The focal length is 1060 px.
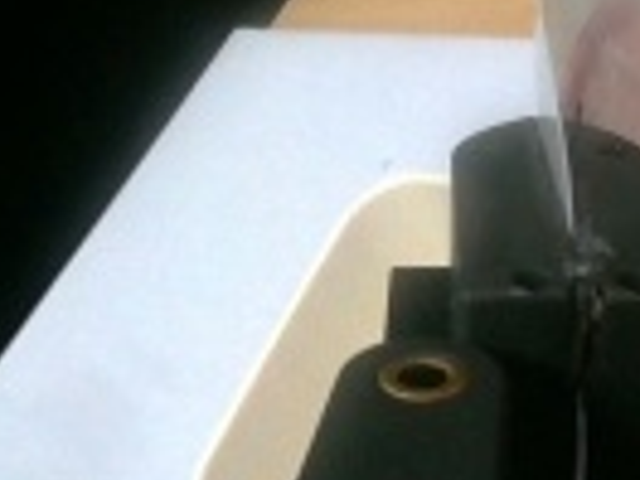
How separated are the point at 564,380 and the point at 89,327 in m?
0.508

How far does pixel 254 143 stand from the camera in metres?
0.582

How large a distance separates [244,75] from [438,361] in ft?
1.853

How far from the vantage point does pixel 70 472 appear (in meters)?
0.511

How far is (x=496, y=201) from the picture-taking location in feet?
0.309

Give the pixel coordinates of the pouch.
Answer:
[623,41]

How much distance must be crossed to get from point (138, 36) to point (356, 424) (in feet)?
3.938

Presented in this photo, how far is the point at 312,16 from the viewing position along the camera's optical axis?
2.110 ft

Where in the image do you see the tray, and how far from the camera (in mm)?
(293, 385), 347 mm

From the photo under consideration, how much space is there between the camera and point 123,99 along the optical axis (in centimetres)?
121.4

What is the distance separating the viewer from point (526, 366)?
81 mm

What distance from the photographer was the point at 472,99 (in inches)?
19.76

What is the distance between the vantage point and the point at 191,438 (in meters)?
0.480

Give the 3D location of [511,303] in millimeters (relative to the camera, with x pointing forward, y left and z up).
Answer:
(80, -15, -5)

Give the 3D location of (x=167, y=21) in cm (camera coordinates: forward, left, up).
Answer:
(125.7, 17.7, 25.9)

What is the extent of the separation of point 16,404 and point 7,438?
19 millimetres
